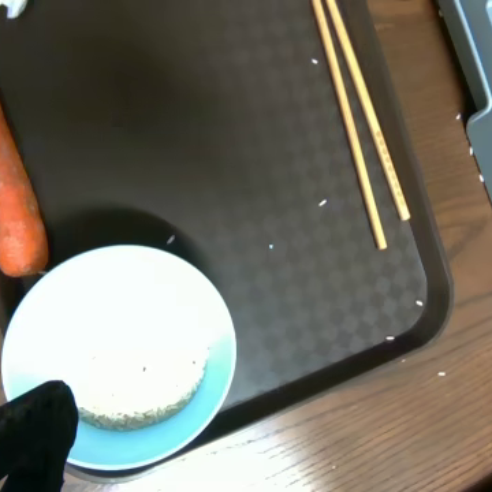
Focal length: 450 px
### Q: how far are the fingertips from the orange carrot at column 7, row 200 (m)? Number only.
0.226

